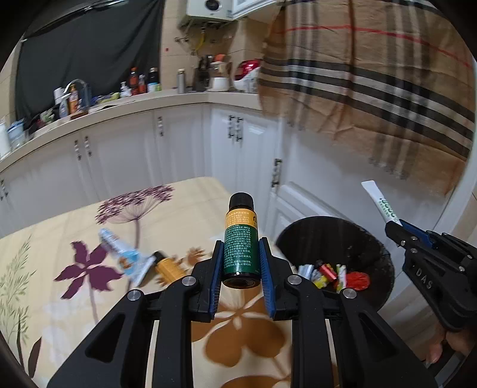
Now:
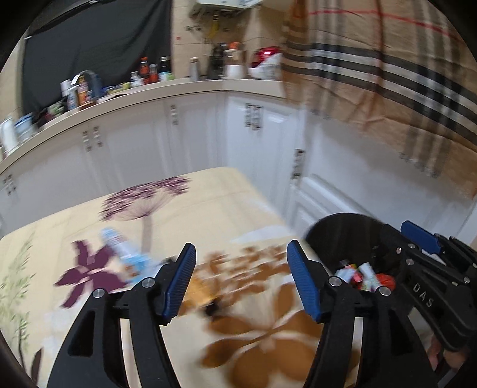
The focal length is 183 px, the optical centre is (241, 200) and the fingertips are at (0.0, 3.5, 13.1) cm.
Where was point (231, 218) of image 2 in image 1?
[210, 220]
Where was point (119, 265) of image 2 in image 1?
[114, 260]
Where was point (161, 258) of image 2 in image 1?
[151, 252]
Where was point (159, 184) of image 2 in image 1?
[147, 192]
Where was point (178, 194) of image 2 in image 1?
[163, 200]
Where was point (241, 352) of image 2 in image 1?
[216, 328]
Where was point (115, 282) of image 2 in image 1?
[111, 274]
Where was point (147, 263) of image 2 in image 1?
[138, 256]
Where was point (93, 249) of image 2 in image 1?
[89, 248]
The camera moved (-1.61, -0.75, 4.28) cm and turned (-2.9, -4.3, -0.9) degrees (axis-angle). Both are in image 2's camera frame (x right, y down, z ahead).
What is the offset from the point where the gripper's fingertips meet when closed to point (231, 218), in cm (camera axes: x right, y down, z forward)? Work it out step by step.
In image 1: (210, 220)
Lens distortion: small
Without the rotation = (210, 220) rotated by (2.9, 4.3, 0.9) degrees = (224, 210)
Disparity in y = 210 - 218 = -8 px, too small to triangulate
Depth by eye ≈ 24.5 cm
Right of the camera ≈ -1.2 cm
Down from the camera ≈ 2.5 cm
From the fingertips = (right, down, depth) - fingertips = (-1.2, 2.5, 24.5) - (0.0, 3.5, 13.1) = (-1.2, -1.0, 11.4) cm
Is that point where the fingertips would close? no
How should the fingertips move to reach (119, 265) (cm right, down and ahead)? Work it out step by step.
In image 1: (114, 260)
Lens distortion: large, but it mostly cancels out here
Without the rotation = (114, 260) rotated by (2.9, 4.3, 0.9) degrees = (134, 246)
Disparity in y = 246 - 265 = -19 px
Pixels from centre = 246 - 200 = 46 px
Depth = (focal length * move down - pixels from centre * move ahead) / disparity = (183 * (-0.75) - 46 * 4.28) / (-19) = (-137.25 - 196.88) / (-19) = -334.13 / (-19) = 17.6 cm
Right of the camera ≈ -14.9 cm
Down from the camera ≈ 8.0 cm
From the fingertips = (right, down, depth) - fingertips = (-14.9, 8.0, 17.6) - (0.0, 3.5, 13.1) = (-14.9, 4.5, 4.5) cm
Is that point where the fingertips would close? no
